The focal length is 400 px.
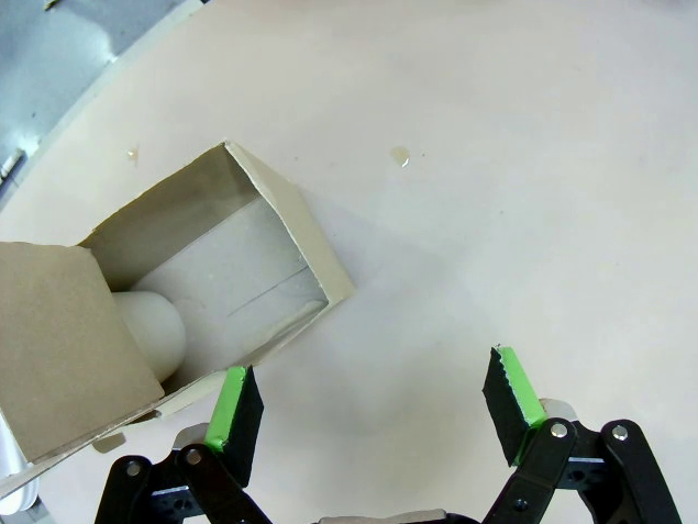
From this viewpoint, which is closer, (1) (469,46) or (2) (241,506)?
(2) (241,506)

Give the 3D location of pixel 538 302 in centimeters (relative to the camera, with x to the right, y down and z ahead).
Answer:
(11.5, 2.5, 22.4)

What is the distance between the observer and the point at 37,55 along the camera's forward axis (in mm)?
1496

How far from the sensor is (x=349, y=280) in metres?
0.239

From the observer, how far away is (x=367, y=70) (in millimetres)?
247

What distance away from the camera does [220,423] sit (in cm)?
10.2

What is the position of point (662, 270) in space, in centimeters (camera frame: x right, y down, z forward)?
(21.3, 0.5, 21.2)

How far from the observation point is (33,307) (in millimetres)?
112

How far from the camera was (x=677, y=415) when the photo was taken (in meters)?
0.203

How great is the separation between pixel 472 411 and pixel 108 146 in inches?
13.01

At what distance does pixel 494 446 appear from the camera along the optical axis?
222 millimetres

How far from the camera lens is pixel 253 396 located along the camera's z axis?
0.125m

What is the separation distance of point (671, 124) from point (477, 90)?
157 mm

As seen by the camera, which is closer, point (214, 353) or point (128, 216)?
point (128, 216)

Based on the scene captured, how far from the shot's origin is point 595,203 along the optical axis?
22.2 cm

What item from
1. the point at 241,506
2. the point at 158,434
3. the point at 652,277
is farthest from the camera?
the point at 158,434

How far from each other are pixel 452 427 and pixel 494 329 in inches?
2.62

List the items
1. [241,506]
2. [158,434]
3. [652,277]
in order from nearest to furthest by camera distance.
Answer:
[241,506] < [652,277] < [158,434]

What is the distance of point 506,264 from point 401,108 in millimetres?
118

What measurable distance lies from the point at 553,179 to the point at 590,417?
0.157m

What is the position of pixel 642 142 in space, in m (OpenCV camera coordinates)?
(0.206, -0.085, 0.218)

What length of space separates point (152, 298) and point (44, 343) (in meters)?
0.131
